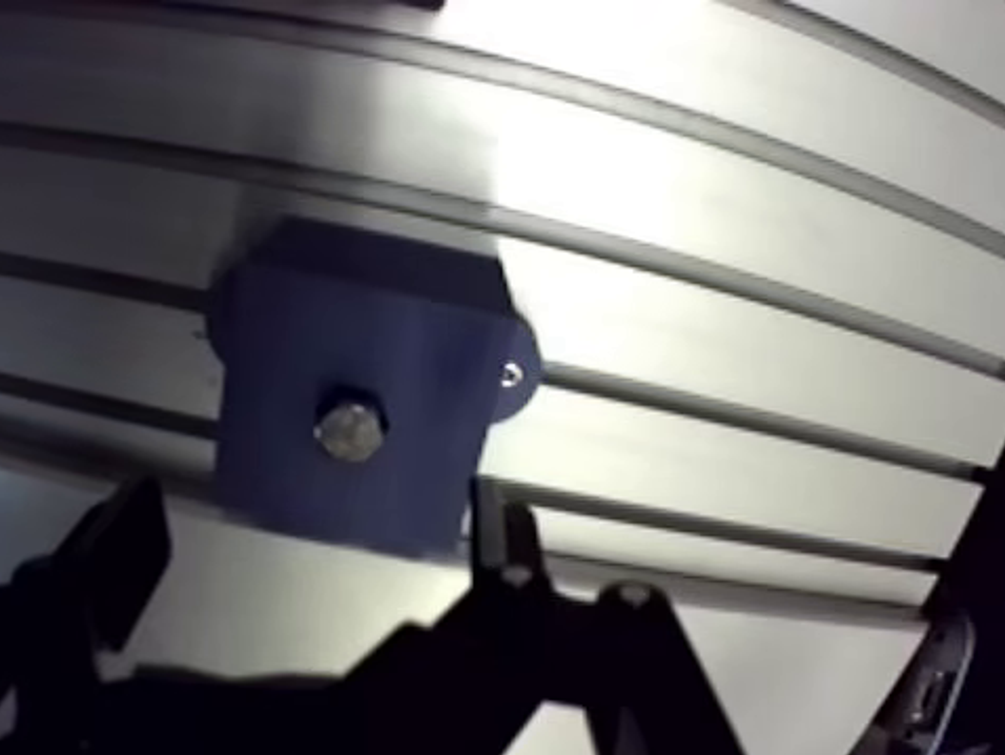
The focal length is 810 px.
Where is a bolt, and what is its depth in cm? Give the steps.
Location: (350, 432)
Edge pixels: (329, 453), (374, 409)
Size in pixels = sqrt((374 - 329)^2 + (453 - 409)^2) = 63 px
Physical size: about 1.7 cm
Distance from the camera = focal length * physical size / size in pixels = 810 * 1.7 / 63 = 21.9 cm
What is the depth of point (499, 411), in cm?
28.8
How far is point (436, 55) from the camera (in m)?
0.25
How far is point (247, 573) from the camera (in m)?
0.31
